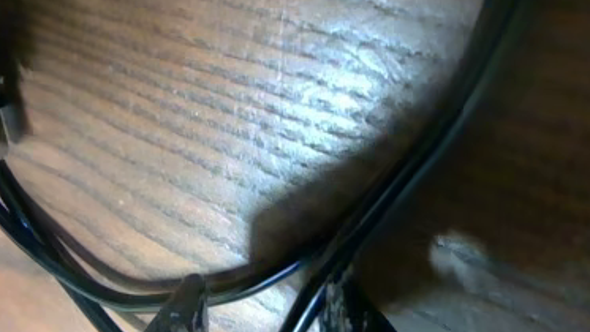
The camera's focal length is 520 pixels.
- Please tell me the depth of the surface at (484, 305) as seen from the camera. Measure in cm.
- roughly 8 centimeters
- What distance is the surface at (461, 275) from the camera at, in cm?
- roughly 8 centimeters
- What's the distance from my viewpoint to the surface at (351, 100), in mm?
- roughly 82 millimeters
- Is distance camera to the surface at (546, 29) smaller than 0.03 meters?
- no
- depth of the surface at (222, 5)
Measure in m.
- roughly 0.09 meters
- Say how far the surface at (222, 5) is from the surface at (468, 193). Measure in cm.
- roughly 5 centimeters
